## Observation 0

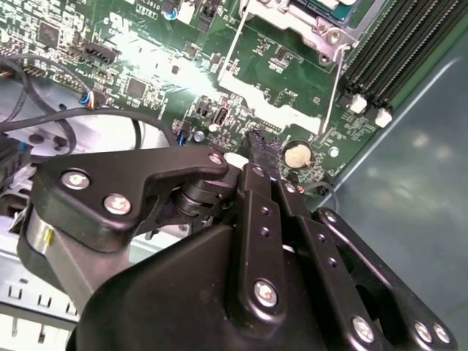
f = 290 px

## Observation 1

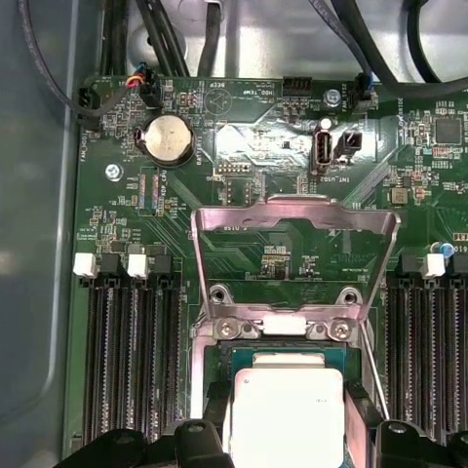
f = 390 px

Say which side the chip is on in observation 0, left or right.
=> left
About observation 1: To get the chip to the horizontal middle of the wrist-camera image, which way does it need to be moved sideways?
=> left
